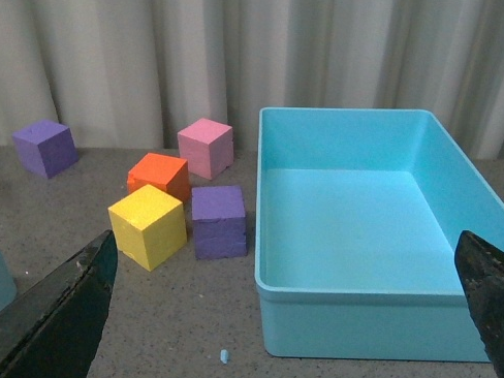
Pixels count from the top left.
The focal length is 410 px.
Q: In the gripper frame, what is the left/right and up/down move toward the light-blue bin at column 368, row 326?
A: right 9.2 centimetres, down 22.0 centimetres
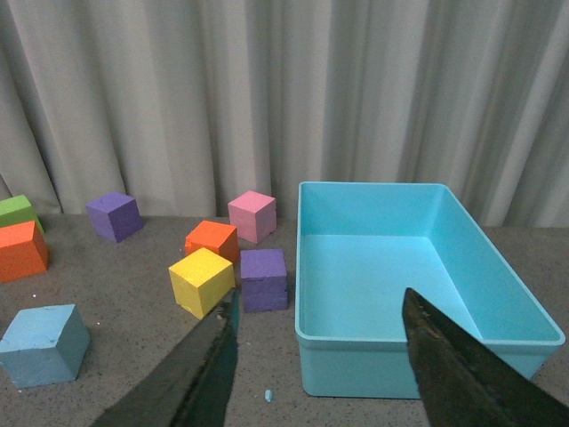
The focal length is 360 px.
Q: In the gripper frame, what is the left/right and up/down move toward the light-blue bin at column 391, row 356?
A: right 8.7 centimetres, down 19.7 centimetres
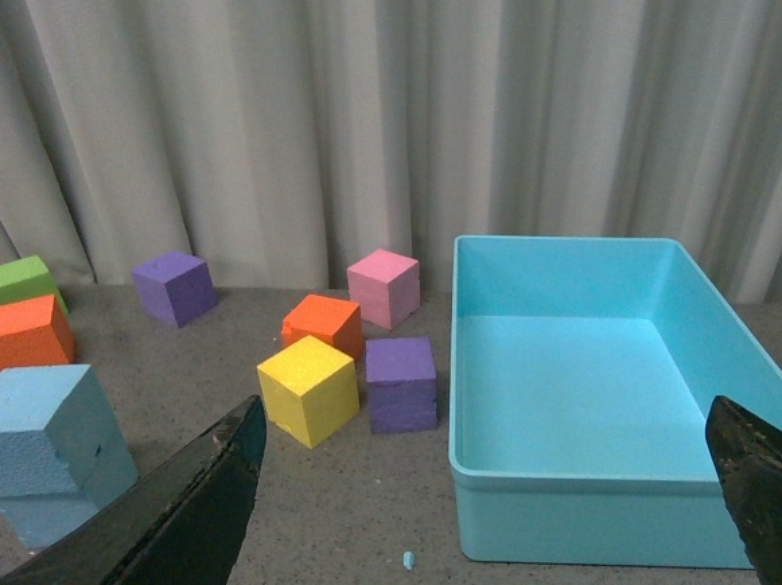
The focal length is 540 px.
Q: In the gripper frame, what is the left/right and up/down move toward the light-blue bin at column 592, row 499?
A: right 8.7 centimetres, down 19.6 centimetres
